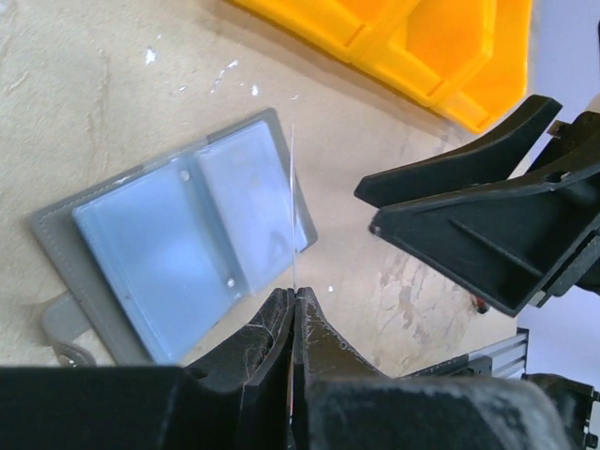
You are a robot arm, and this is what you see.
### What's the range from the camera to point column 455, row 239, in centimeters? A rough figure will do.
18 centimeters

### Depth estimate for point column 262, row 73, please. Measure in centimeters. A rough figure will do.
27 centimeters

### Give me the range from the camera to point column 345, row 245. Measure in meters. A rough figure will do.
0.34 meters

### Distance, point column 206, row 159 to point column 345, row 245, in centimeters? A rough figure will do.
15 centimeters

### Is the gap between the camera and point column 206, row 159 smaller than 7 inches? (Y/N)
N

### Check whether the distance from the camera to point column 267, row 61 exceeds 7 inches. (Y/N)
Y

